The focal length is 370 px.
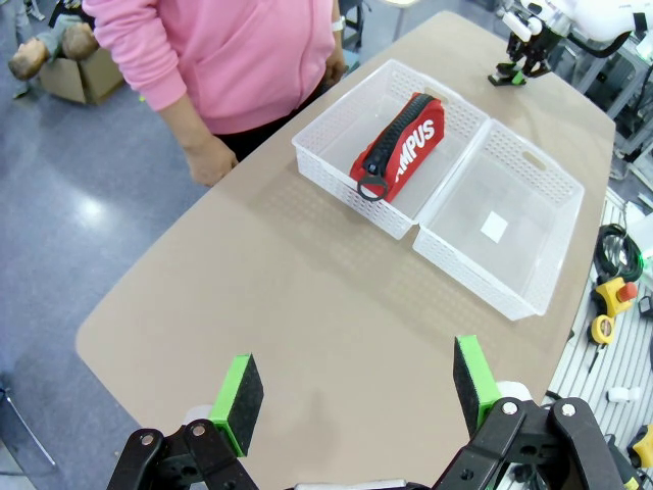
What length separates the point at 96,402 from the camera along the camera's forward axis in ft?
3.820

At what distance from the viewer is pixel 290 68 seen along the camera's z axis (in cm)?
62.9

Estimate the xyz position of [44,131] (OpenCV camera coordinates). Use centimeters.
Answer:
(-172.7, -72.8, 169.7)

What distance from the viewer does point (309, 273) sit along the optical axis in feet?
1.671

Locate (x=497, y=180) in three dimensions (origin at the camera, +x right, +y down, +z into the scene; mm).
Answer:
(308, -128, 618)

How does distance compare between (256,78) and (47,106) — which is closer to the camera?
(256,78)

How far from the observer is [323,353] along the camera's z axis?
0.465 metres

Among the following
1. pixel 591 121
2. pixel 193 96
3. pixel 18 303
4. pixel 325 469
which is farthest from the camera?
pixel 18 303

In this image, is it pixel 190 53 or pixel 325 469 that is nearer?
pixel 325 469

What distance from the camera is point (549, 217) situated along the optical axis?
23.55 inches

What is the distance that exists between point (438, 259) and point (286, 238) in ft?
0.723

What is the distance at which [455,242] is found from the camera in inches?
21.75

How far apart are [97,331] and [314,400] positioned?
0.314 m

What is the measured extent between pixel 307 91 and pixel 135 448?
0.753 m

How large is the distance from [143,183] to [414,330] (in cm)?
154.8

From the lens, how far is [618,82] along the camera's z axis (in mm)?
1858

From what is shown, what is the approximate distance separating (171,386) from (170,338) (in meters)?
0.064

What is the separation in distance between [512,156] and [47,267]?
1.820 m

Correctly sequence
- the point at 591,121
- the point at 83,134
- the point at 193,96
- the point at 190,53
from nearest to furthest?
1. the point at 190,53
2. the point at 193,96
3. the point at 591,121
4. the point at 83,134

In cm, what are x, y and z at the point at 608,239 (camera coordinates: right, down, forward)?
(70.9, -2.9, 74.5)

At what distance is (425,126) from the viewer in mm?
572

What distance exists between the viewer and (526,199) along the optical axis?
609 millimetres

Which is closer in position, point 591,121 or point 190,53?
point 190,53
